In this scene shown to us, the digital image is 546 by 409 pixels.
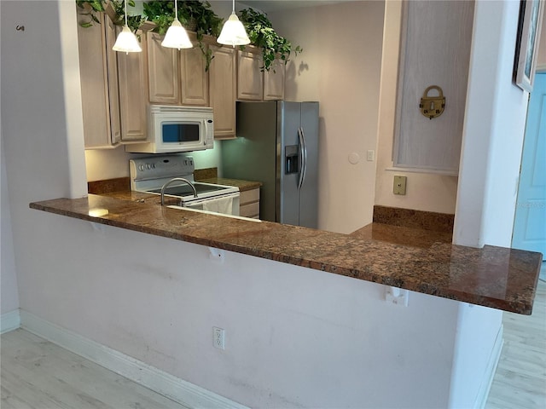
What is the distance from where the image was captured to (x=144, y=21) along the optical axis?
3234 mm

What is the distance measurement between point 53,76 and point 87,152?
94 centimetres

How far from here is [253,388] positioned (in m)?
2.00

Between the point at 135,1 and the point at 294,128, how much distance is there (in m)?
1.78

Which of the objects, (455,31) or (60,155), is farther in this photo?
(60,155)

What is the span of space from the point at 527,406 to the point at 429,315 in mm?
1301

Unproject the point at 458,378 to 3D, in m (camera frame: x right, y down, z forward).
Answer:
(0.68, 0.64, 1.59)

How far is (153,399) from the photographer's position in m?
2.30

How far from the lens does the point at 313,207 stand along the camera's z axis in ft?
15.8

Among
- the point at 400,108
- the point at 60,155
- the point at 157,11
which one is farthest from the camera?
the point at 157,11

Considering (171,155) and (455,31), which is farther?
(171,155)

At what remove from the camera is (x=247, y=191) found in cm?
417

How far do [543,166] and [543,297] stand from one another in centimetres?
140

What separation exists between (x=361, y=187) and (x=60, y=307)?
303 centimetres

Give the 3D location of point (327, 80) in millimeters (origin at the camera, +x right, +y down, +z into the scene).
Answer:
(581, -1331, 4672)

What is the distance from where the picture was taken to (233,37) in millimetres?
2490

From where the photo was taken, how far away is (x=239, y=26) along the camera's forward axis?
248 cm

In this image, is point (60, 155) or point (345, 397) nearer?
point (345, 397)

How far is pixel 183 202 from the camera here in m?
3.38

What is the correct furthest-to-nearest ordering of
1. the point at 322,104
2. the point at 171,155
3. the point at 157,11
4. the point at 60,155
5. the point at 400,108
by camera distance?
the point at 322,104 → the point at 171,155 → the point at 157,11 → the point at 60,155 → the point at 400,108

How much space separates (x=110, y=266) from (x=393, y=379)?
5.31 ft

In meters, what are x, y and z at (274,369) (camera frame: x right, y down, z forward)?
(0.01, 0.73, 1.92)

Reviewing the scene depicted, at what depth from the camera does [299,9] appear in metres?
4.70
